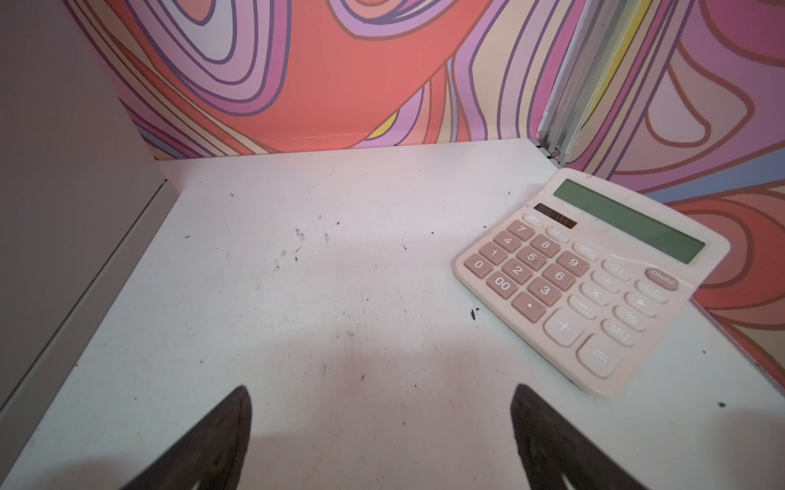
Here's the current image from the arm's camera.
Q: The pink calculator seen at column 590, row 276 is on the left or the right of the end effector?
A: For the pink calculator seen at column 590, row 276, it's right.
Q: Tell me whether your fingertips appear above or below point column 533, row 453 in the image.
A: The fingertips appear above point column 533, row 453 in the image.
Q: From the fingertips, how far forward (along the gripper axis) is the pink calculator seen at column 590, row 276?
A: The pink calculator seen at column 590, row 276: 103 mm.
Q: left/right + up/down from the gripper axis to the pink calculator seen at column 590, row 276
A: Go 155 mm to the right and 20 mm down.
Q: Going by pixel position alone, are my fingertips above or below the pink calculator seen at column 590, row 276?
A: In the shot, the fingertips are below the pink calculator seen at column 590, row 276.
